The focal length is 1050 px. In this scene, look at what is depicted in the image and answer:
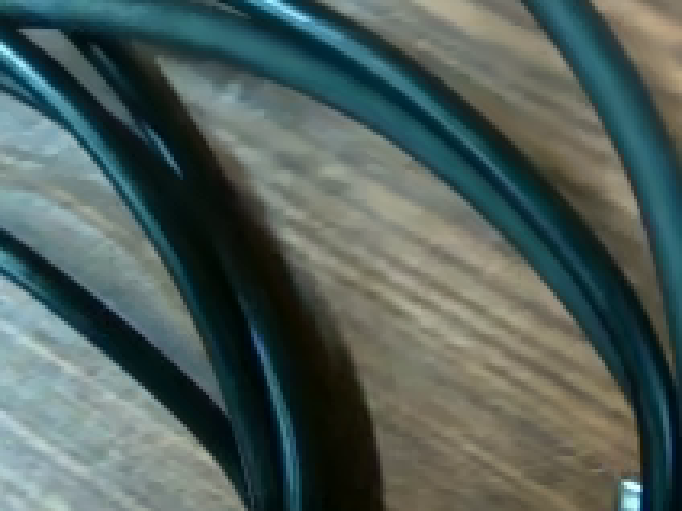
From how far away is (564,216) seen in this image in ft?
0.285

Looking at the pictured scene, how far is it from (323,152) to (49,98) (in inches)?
0.99

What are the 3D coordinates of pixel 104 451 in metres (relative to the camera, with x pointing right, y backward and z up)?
(-0.024, -0.105, -0.020)

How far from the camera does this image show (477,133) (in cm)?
8.7

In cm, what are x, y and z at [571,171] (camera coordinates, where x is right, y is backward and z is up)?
(2.0, -9.1, 0.7)

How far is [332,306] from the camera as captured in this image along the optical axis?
0.098m

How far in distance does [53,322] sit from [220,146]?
2.5cm

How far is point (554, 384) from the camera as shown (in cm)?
9.4

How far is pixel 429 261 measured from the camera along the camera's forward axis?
0.095 meters

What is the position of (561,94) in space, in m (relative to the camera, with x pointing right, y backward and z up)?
(0.019, -0.090, 0.014)

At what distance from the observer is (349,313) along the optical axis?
9.7cm

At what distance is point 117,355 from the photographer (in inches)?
3.94

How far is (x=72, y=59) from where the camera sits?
0.099m

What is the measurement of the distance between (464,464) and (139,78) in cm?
4.7

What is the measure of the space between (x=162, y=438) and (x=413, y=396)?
0.026 metres

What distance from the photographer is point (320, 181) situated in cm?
9.6

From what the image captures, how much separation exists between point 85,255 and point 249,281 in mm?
18

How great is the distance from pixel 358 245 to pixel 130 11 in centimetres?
3.0
